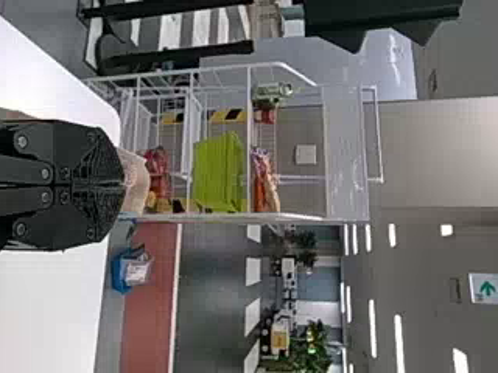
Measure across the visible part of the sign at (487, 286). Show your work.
Physical size: about 22.3 cm
Opposite edges: (487, 274), (487, 303)
Apparent size = 303 - 274 = 29 px
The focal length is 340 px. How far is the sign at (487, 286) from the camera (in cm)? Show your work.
Distance = focal length * physical size / apparent size = 340 * 22.3 / 29 = 261.4 cm
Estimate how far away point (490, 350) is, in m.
2.882
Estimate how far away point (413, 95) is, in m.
2.170
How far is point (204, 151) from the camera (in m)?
1.572
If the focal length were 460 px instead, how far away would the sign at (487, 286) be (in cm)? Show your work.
Distance = focal length * physical size / apparent size = 460 * 22.3 / 29 = 353.7 cm
